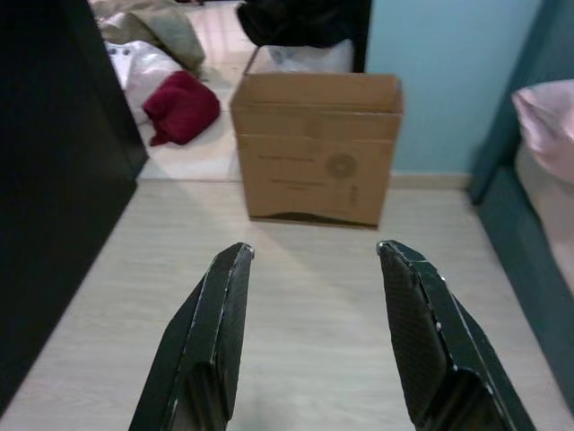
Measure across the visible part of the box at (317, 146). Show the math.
Actual span ≈ 37.7 cm
Edge pixels: (237, 142), (393, 151)
Span in pixels = √((393 - 237)² + (151 - 142)²) = 156 px
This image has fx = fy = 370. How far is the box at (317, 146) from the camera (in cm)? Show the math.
Distance from the camera = focal length · actual span / span in pixels = 370 · 37.7 / 156 = 89.4 cm
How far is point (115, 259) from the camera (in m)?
1.01
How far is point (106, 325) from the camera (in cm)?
88.4
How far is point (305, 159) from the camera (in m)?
0.92
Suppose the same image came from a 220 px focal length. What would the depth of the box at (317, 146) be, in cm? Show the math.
Distance from the camera = focal length · actual span / span in pixels = 220 · 37.7 / 156 = 53.2 cm
